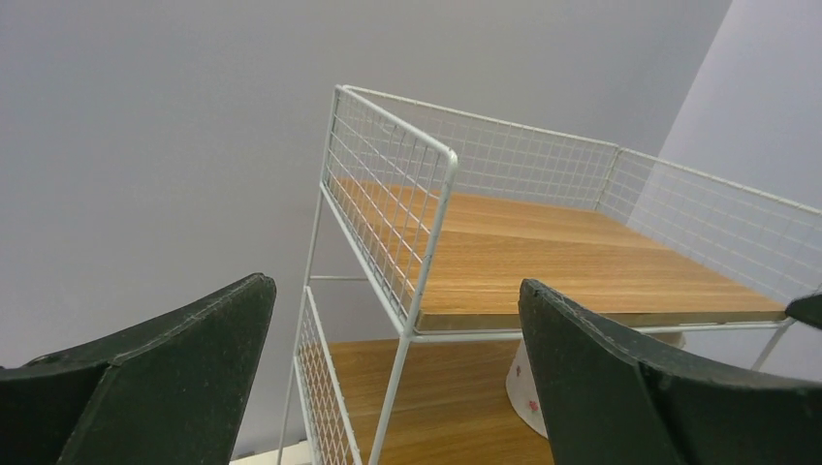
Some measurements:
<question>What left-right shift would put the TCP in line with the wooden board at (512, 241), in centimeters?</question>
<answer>I'd say 7.3cm to the right.</answer>
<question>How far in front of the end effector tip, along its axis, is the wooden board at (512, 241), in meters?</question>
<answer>0.095m in the pointing direction.</answer>
